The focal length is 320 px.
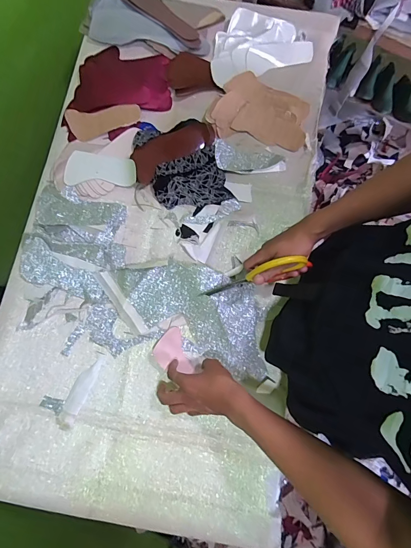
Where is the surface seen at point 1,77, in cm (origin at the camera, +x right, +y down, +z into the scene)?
(-61.4, -59.3, 95.5)

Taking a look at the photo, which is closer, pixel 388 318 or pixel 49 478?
pixel 388 318

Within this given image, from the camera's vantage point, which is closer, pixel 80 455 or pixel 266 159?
pixel 80 455

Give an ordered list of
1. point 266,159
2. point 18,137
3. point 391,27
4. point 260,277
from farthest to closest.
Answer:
point 18,137, point 391,27, point 266,159, point 260,277

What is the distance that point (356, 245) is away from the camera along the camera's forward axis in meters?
0.421

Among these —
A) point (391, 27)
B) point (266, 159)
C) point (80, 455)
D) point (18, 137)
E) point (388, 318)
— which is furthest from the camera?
point (18, 137)

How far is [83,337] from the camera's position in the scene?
64.7cm

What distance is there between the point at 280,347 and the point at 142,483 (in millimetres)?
362

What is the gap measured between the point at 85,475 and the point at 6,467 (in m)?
0.143

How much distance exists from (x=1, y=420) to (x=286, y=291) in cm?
58.7

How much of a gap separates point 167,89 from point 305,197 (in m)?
0.417

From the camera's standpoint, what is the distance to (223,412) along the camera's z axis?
50.4cm

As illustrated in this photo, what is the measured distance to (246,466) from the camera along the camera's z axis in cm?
59.4

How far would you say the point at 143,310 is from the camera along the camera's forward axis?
650mm

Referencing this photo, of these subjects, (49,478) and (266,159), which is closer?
(49,478)

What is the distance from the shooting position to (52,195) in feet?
2.279

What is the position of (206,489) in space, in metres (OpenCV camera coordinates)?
(0.001, 0.395, 0.581)

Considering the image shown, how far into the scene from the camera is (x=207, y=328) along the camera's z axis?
0.637m

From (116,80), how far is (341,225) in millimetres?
617

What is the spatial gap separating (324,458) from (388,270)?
0.244m

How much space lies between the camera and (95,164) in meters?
0.693

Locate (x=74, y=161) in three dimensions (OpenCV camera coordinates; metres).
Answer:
(-0.287, -0.247, 0.693)

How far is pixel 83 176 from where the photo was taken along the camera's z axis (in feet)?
2.288
